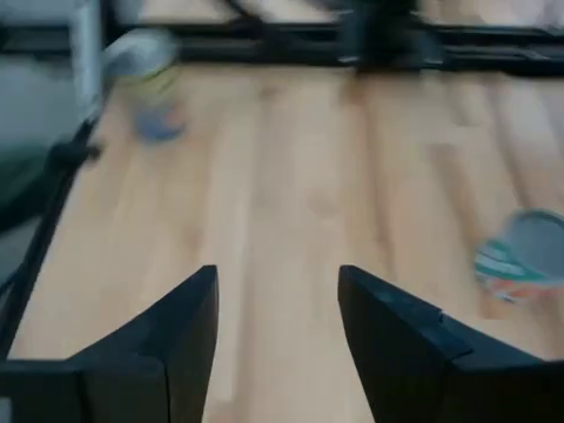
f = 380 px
Question: What's the camera's distance to point [272, 91]?
Options: 0.250 m | 0.067 m | 0.129 m | 0.483 m
Answer: 0.483 m

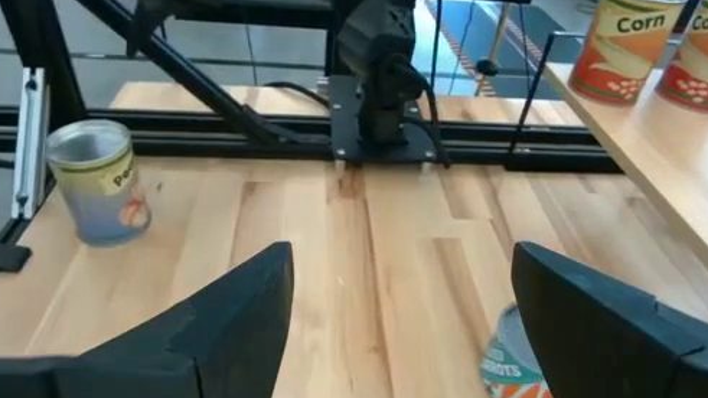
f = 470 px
Question: What's the camera's distance to point [707, 31]?
Options: 0.222 m | 0.401 m
Answer: 0.401 m

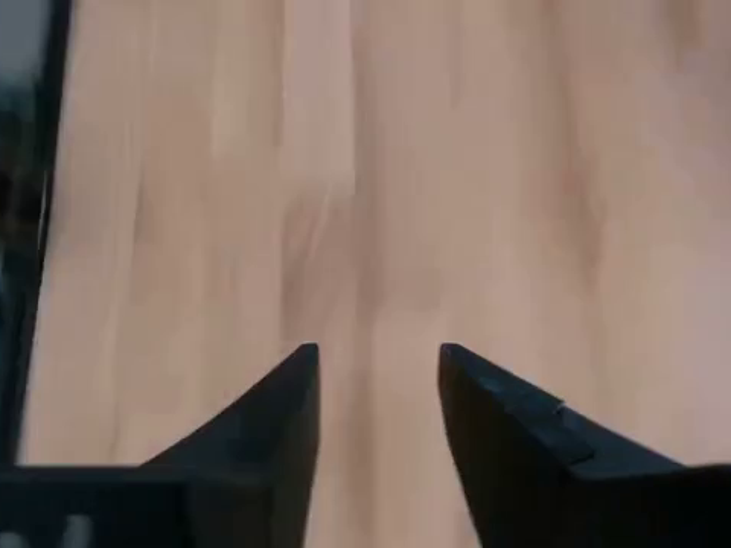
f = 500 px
Question: What's the camera's distance to point [465, 44]?
Options: 0.334 m | 0.658 m
Answer: 0.334 m

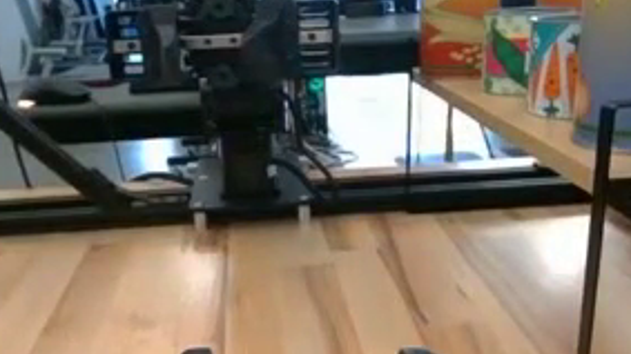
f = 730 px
Question: What's the camera's distance to point [132, 1]?
Options: 0.594 m | 0.365 m
Answer: 0.594 m

